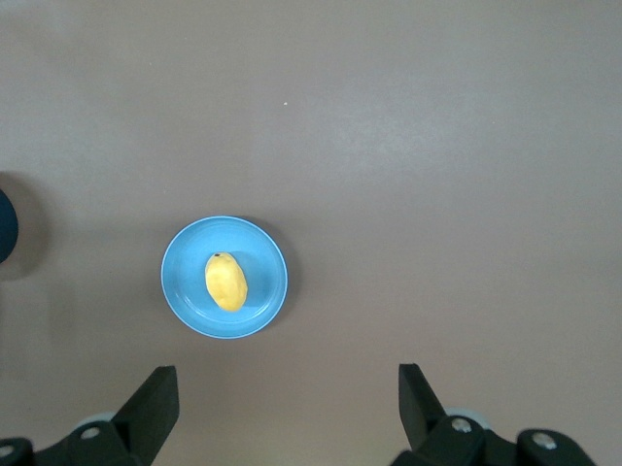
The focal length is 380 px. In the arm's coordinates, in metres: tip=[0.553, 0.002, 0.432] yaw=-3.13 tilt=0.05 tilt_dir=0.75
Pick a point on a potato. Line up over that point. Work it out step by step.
Potato: pixel (224, 282)
Where the gripper would land: (314, 231)
Gap right in the picture ≈ -0.126 m
Gap up in the picture ≈ -0.064 m
Picture right, in the arm's axes = (cos(yaw), sin(yaw)) = (cos(-3.13), sin(-3.13)) = (-1.000, -0.012)
Picture up, in the arm's axes = (-sin(yaw), cos(yaw)) = (0.012, -1.000)
Move = gap right * picture right + gap up * picture up = -0.126 * (-1.000, -0.012) + (-0.064) * (0.012, -1.000) = (0.125, 0.066) m
Target = tip + move = (0.553, 0.002) + (0.125, 0.066) = (0.678, 0.068) m
Distance to move = sqrt(0.125^2 + 0.066^2) = 0.141 m
Lined up before the move (within 0.02 m)? 0.141 >= 0.02, so no
